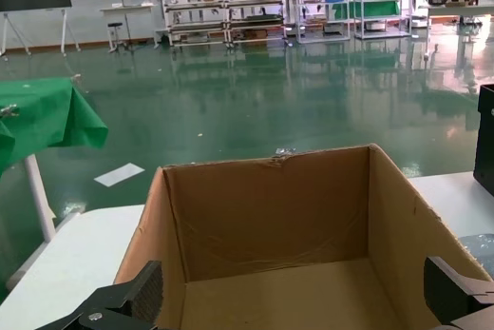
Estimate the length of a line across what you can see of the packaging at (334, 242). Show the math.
Real size: about 24.6 cm
Edge pixels: (129, 244), (458, 242)
Size in the image = sqrt((458 - 129)^2 + (244 - 242)^2) = 329 px
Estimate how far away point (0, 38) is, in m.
6.245
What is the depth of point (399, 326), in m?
0.383
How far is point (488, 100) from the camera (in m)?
0.566
